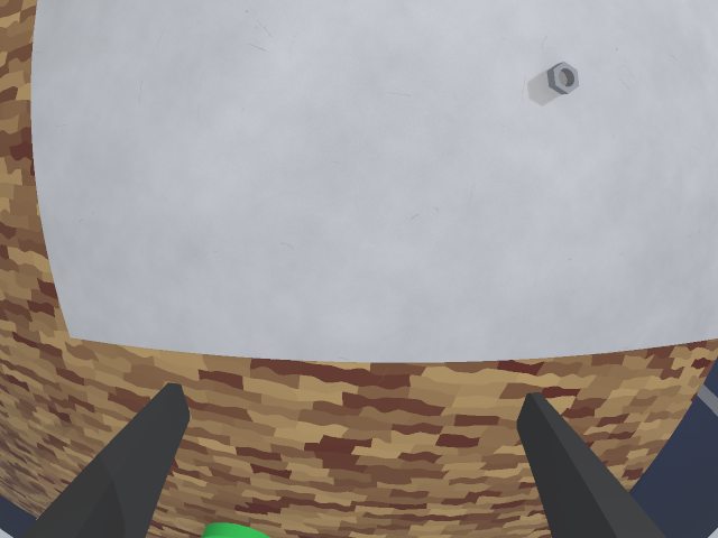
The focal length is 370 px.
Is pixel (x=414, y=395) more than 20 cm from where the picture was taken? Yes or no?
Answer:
Yes
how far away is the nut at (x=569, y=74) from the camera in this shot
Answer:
It's about 16.6 cm away.
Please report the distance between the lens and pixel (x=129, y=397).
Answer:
The camera is 25.4 cm from pixel (x=129, y=397).
